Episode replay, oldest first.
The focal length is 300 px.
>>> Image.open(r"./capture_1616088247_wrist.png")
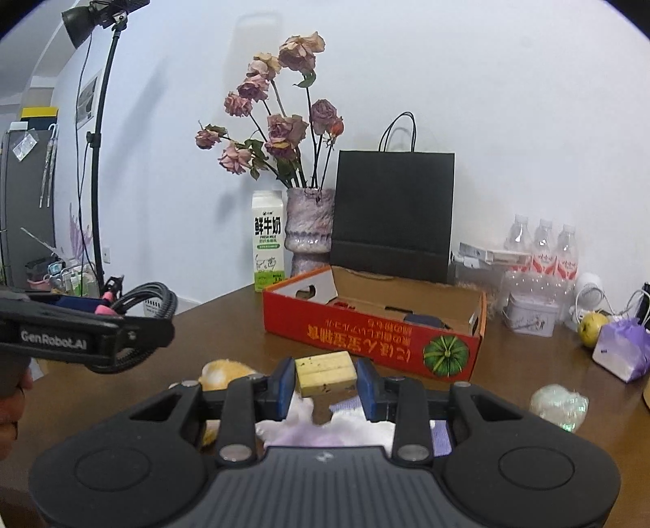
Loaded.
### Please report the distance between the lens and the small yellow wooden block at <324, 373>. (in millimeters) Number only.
140

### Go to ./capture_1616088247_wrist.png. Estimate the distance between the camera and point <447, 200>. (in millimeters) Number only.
513

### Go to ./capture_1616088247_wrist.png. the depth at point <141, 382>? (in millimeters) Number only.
316

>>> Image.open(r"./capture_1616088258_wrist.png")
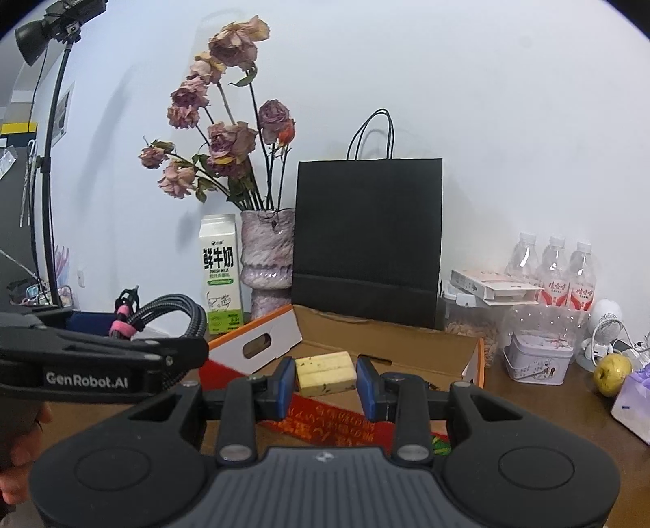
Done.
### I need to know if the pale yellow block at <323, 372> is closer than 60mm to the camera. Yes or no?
No

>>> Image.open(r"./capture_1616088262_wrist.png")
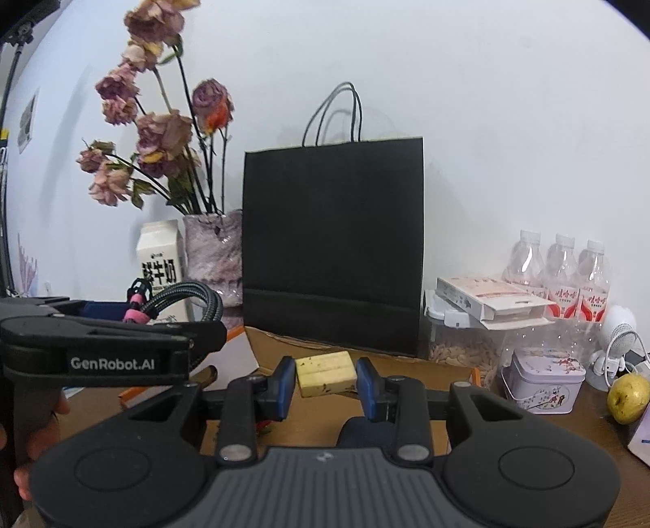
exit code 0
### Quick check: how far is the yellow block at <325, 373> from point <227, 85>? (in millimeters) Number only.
580

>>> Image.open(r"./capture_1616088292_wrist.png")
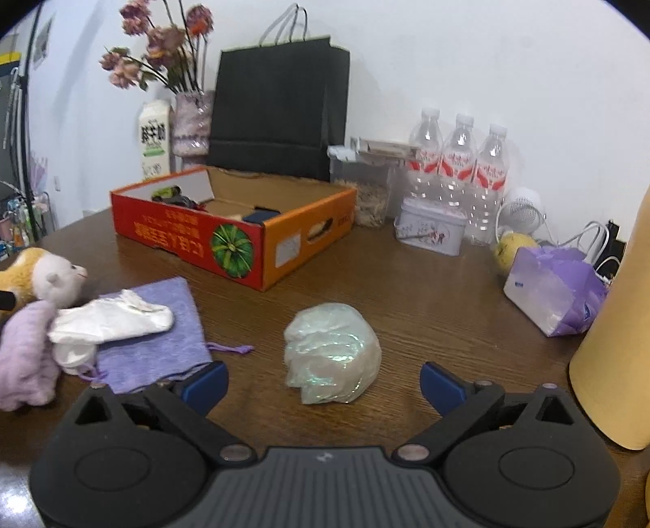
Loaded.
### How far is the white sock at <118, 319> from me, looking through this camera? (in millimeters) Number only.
200

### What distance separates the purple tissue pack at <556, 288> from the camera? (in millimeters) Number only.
257

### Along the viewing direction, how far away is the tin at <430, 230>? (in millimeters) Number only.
423

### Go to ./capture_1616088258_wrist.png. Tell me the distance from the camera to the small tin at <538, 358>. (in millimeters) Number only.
368

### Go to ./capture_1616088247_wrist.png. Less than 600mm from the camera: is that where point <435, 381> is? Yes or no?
Yes

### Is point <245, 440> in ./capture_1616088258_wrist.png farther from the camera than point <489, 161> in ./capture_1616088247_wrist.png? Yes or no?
No

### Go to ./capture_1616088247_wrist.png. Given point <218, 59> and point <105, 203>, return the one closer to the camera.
point <218, 59>

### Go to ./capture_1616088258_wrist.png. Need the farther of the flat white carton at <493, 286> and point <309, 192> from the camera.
point <309, 192>

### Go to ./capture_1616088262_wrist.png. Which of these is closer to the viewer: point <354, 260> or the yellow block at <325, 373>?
yellow block at <325, 373>

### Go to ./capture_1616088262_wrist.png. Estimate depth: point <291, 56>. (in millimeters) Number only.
410

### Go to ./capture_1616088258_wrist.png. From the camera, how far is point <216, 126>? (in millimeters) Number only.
409

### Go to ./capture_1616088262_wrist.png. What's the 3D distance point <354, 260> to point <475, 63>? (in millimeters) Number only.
371

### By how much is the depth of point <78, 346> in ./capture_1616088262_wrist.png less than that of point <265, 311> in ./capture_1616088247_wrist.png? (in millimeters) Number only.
392

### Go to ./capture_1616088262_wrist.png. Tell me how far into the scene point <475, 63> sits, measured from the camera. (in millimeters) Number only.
320

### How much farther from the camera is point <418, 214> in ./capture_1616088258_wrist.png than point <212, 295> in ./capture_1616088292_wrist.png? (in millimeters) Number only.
138

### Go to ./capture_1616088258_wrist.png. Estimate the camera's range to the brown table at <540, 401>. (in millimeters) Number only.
331

